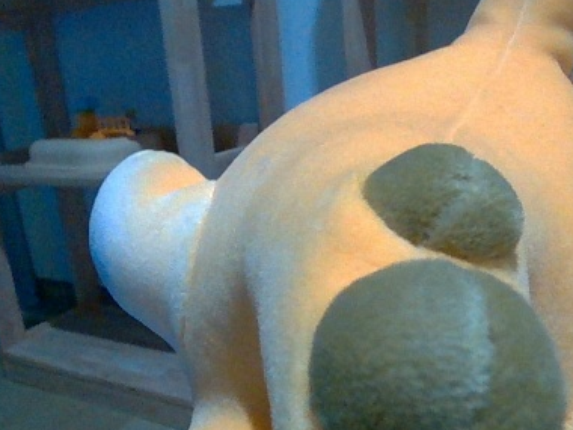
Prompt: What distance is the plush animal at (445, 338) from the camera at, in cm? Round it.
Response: 6 centimeters

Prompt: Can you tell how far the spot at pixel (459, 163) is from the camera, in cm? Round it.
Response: 7 centimeters

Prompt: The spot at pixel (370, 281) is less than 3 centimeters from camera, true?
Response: no

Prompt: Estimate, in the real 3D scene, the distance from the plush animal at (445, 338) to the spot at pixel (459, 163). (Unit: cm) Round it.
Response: 2 centimeters

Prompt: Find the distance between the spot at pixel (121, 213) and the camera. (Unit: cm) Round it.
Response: 17 centimeters

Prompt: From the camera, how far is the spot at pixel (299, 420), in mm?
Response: 65 millimeters

